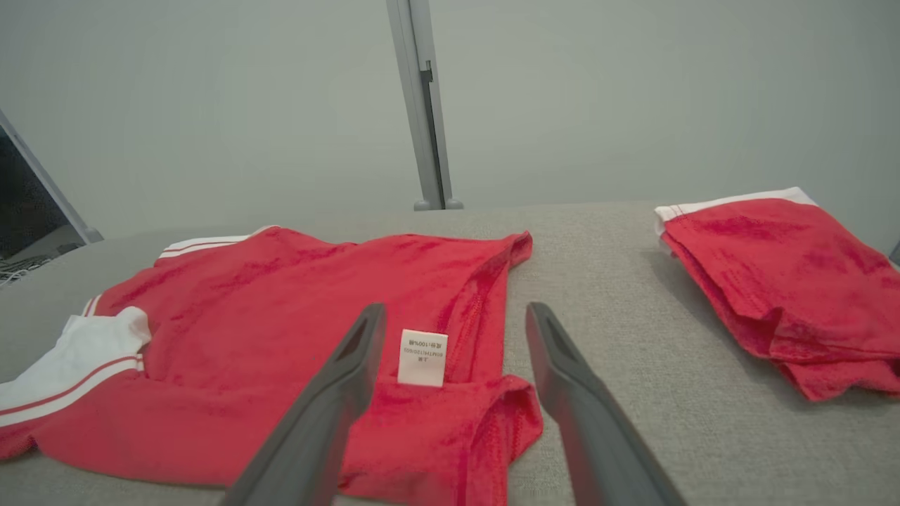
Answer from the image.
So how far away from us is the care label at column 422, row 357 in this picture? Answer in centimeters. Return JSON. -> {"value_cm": 19.2}
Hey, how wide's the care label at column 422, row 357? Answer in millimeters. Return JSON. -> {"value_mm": 25}
